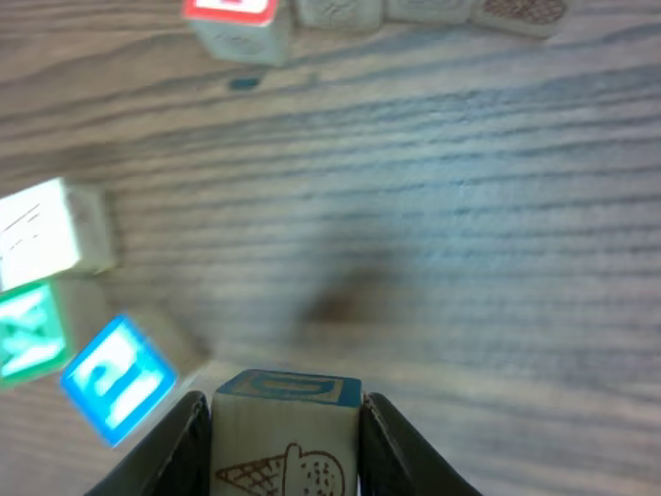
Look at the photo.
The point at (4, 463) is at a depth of 17 centimetres.
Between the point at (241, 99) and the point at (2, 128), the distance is 11 centimetres.
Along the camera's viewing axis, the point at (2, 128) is 18 centimetres out.
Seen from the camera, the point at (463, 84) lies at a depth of 17 centimetres.
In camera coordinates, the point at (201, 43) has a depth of 18 centimetres.
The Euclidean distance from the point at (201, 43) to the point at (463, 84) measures 10 centimetres.
